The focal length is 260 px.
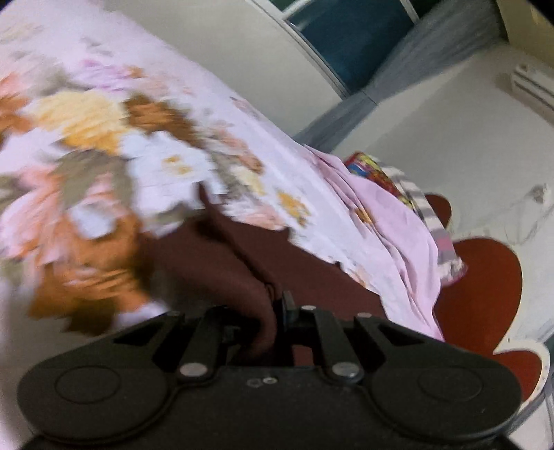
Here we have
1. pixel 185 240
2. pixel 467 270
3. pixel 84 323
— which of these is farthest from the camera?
pixel 467 270

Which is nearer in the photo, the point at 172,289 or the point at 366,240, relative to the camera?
the point at 172,289

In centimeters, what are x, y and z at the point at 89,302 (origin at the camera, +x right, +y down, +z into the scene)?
(-10.0, 3.8, 11.2)

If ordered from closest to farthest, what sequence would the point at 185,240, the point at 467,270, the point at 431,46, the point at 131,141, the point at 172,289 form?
the point at 172,289 < the point at 185,240 < the point at 131,141 < the point at 467,270 < the point at 431,46

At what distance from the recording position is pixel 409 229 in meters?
0.822

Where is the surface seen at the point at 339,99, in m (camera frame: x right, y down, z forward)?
(0.494, -0.969, 1.639)

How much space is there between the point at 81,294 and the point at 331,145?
6.052 ft

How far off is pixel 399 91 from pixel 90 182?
2056mm

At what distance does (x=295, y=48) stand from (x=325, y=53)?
22.9 centimetres

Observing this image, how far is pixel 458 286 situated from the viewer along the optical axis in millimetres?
1041

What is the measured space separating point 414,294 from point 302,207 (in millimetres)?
618

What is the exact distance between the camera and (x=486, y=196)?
1.131 m

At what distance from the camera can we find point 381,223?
0.841 meters

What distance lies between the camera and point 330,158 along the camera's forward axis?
3.306ft

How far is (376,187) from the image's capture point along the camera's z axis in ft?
3.003

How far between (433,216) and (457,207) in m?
0.484

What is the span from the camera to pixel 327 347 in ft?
0.232

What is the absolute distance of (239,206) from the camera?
30.3 centimetres

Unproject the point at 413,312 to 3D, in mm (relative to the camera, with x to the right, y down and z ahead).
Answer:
(504, 282, 785)

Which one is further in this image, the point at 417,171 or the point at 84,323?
the point at 417,171

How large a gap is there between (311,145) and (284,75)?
1.732 feet

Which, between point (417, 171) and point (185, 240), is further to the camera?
point (417, 171)

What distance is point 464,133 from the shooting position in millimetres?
1346
